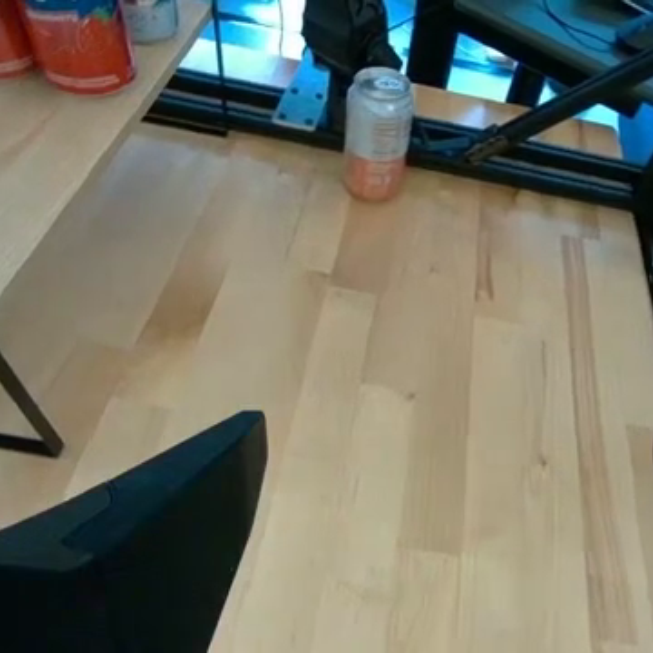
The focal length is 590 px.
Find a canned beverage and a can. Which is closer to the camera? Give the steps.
Canned beverage: at (381, 107), depth: about 55.4 cm
Can: at (78, 37), depth: about 40.1 cm
Comparison: 40.1 < 55.4
Closer: can
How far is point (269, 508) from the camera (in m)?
0.419
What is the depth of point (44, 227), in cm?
35.5
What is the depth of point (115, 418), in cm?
44.2
